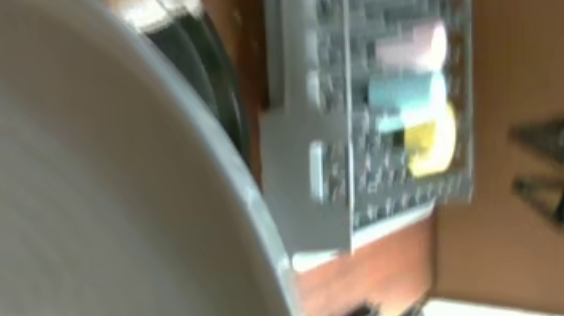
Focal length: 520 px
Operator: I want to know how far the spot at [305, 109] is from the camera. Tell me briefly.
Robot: Estimated at 52.7 cm.
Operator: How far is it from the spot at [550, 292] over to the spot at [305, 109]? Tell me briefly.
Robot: Straight line: 69.8 cm.
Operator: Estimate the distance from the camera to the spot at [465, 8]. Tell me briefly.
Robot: The camera is 87.0 cm from the spot at [465, 8].
